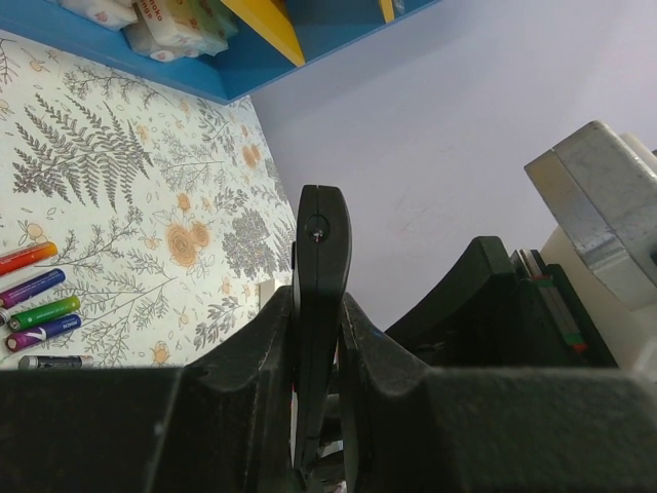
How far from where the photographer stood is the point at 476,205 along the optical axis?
72.7cm

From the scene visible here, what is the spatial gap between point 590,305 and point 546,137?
65.5 cm

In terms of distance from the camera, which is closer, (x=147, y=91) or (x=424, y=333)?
(x=424, y=333)

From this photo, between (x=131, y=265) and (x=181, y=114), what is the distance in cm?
23.6

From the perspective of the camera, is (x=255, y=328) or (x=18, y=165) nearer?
(x=255, y=328)

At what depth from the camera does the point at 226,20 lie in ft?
1.743

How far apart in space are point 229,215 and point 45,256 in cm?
28.0

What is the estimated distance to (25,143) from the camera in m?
0.277

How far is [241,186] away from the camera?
0.588 metres

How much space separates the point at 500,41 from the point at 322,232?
0.740 meters

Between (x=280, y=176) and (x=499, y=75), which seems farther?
(x=280, y=176)

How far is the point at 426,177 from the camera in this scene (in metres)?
0.740

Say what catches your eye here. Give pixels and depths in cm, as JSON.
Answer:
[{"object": "black remote", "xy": [321, 268], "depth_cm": 9.4}, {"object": "batteries", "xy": [38, 311], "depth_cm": 23.8}]

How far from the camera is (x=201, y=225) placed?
45.5cm

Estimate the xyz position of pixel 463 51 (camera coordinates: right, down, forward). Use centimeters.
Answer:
(24.8, -34.4, 69.2)

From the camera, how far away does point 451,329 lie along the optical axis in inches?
6.93

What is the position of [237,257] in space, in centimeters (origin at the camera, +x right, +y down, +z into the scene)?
(-10.5, 0.9, 51.0)

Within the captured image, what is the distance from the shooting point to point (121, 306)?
1.018 ft
